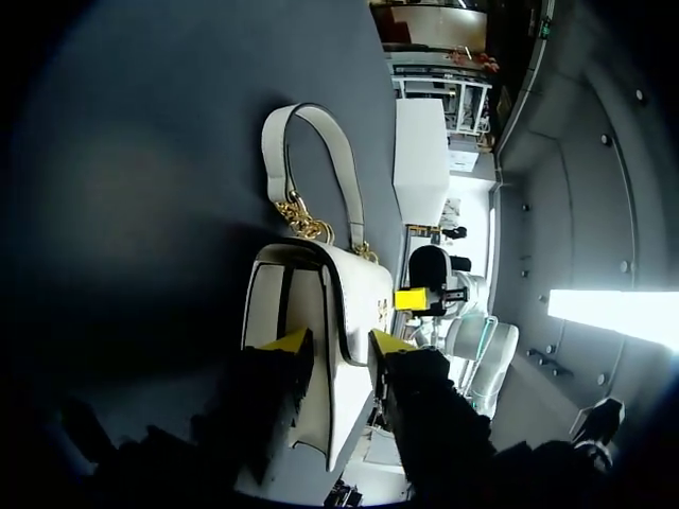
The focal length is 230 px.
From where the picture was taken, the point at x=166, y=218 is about 3 inches away.
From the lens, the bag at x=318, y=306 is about 4 inches away.
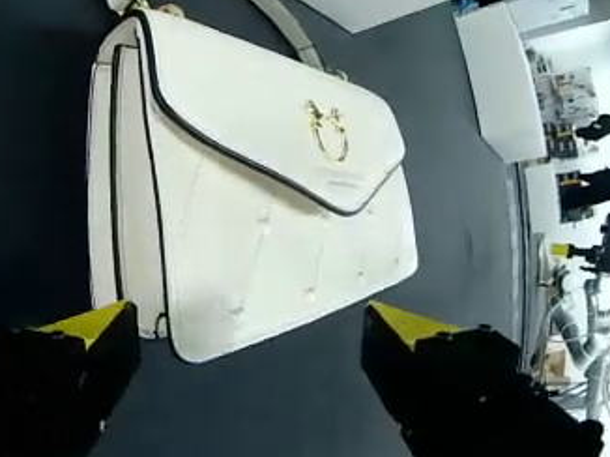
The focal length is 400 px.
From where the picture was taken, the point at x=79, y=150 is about 6 inches away.
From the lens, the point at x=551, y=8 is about 149 inches away.
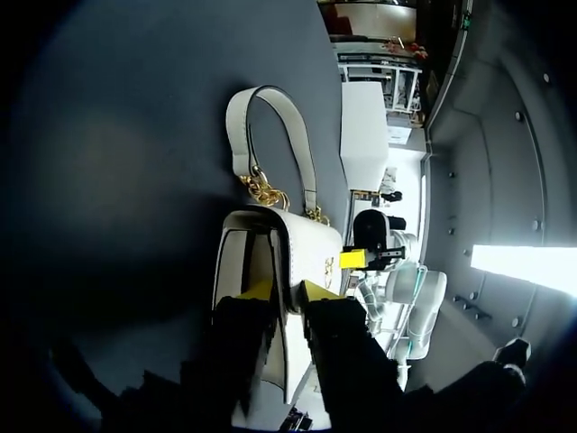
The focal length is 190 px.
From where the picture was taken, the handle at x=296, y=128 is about 7 inches away.
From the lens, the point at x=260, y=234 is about 4 inches away.
